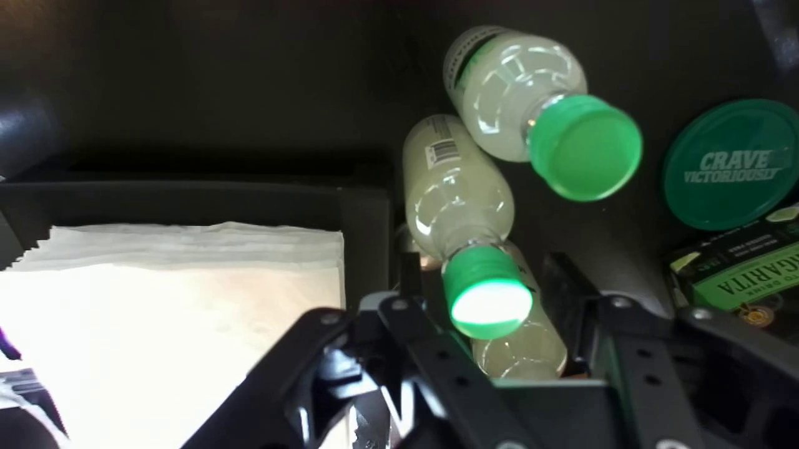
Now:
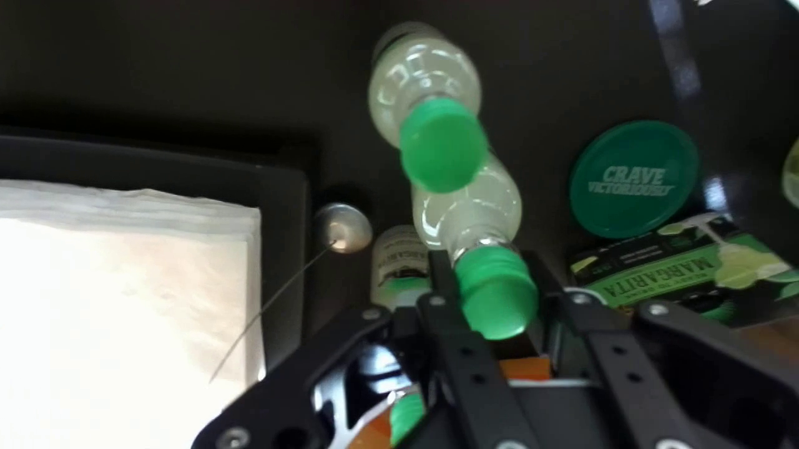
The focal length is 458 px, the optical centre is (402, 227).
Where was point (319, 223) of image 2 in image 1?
[400, 242]
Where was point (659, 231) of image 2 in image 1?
[768, 218]
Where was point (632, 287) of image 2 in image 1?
[752, 283]
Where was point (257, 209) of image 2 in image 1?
[340, 233]
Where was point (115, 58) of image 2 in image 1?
[188, 95]
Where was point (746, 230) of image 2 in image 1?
out of view
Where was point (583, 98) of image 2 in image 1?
[673, 82]
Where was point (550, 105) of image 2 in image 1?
[636, 93]
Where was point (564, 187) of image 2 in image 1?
[656, 180]
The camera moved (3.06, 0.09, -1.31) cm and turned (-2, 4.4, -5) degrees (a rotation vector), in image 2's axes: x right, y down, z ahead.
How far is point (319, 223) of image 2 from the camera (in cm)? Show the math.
In image 1: (400, 242)
Lens distortion: small
Without the rotation = (400, 242) rotated by (2, -4.4, 5) degrees = (364, 224)
Shift in x = 364 − 319 = 45 px
Pixels from centre = 364 − 402 = -38 px
Depth = (focal length × move right − pixels from centre × move ahead) ÷ shift = (458 × 3.06 − (-38) × (-1.31)) ÷ 45 = (1401.48 − 49.78) ÷ 45 = 1351.7 ÷ 45 = 30.0 cm
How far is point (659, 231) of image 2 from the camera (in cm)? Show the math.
In image 1: (768, 218)
Lens distortion: small
Without the rotation = (768, 218) rotated by (2, -4.4, 5) degrees = (714, 232)
Shift in x = 714 − 659 = 55 px
Pixels from centre = 714 − 402 = 312 px
Depth = (focal length × move right − pixels from centre × move ahead) ÷ shift = (458 × 3.06 − 312 × (-1.31)) ÷ 55 = (1401.48 − (-408.72)) ÷ 55 = 1810.2 ÷ 55 = 32.9 cm
